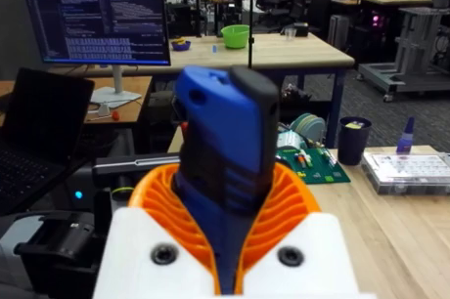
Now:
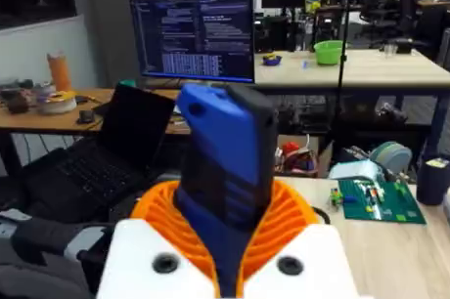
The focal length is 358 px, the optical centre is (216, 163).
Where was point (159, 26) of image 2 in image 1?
[59, 7]
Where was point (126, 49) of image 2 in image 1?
[18, 37]
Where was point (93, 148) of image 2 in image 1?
out of view
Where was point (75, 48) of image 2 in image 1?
out of view
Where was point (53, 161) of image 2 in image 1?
out of view
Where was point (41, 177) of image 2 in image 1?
out of view
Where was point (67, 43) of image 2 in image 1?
out of view
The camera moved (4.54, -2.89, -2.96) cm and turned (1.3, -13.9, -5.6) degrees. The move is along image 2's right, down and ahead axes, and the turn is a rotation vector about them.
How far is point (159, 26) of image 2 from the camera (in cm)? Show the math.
In image 1: (59, 7)
Lens distortion: small
Without the rotation = (59, 7) rotated by (-1.3, 13.9, 5.6) degrees = (169, 17)
Disparity in x = 169 - 159 = 10 px
Pixels from centre = 169 - 216 = -47 px
Depth = (focal length · move right - pixels from centre · move ahead) / disparity = (358 · 4.54 - (-47) · (-2.96)) / 10 = (1625.32 - 139.12) / 10 = 1486.2 / 10 = 148.6 cm
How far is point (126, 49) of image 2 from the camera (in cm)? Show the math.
In image 1: (18, 37)
Lens distortion: small
Without the rotation = (18, 37) rotated by (-1.3, 13.9, 5.6) degrees = (132, 44)
Disparity in x = 132 - 126 = 6 px, too small to triangulate
Estimated depth ≈ 271.0 cm
